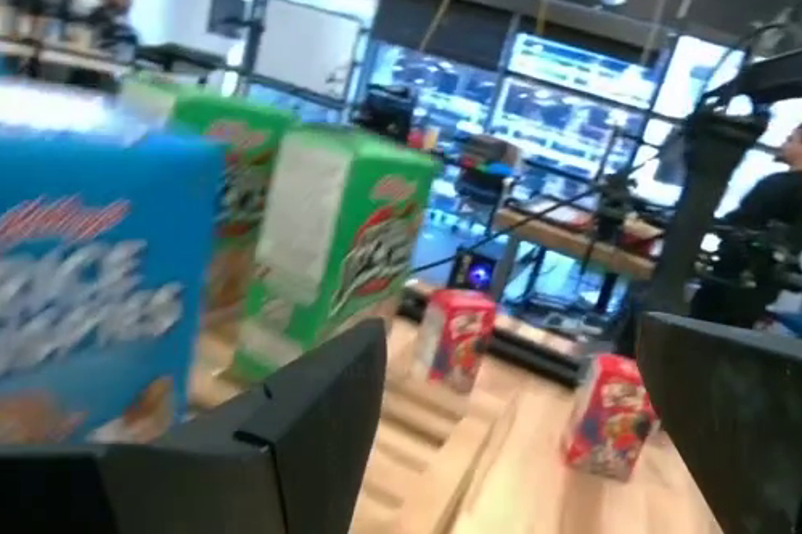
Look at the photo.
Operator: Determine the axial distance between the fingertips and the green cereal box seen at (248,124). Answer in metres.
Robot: Approx. 0.164 m
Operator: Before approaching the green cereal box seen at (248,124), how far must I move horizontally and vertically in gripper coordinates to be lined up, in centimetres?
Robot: Left by 11.6 cm, up by 2.6 cm
